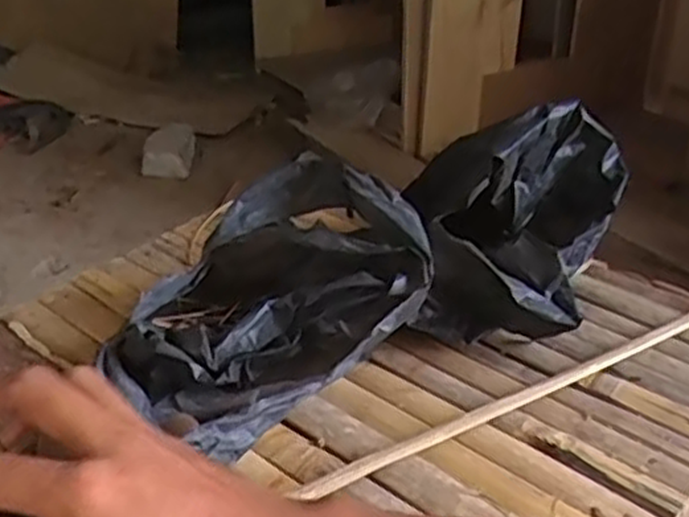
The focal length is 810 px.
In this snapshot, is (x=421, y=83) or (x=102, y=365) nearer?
(x=102, y=365)

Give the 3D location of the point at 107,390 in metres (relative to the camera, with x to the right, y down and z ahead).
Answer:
(-0.102, 0.057, 0.352)

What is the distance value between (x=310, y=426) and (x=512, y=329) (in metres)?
0.153

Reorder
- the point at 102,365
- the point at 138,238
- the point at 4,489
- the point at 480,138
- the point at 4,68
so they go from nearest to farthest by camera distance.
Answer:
1. the point at 4,489
2. the point at 102,365
3. the point at 480,138
4. the point at 138,238
5. the point at 4,68

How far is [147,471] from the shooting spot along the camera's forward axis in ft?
1.035

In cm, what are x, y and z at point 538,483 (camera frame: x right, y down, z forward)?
(10.8, 12.5, 45.3)

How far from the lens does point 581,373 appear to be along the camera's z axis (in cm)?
52.7

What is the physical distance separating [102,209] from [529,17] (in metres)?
1.092

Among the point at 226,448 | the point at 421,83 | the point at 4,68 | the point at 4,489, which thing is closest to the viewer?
the point at 4,489

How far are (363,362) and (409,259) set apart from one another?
0.311 ft

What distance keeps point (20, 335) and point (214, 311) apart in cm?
13.7

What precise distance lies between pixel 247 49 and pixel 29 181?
955 millimetres

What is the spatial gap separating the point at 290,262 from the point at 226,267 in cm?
5.8

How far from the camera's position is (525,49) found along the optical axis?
6.519ft

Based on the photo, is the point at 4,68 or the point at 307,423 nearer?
the point at 307,423

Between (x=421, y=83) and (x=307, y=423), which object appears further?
(x=421, y=83)

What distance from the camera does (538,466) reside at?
464mm

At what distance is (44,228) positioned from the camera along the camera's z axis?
1.688 metres

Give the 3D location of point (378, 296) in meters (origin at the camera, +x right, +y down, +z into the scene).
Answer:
(0.021, 0.023, 0.494)

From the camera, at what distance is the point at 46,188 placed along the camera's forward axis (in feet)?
6.156

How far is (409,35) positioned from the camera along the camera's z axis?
1.866m

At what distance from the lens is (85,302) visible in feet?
2.046

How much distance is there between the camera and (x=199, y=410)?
464mm
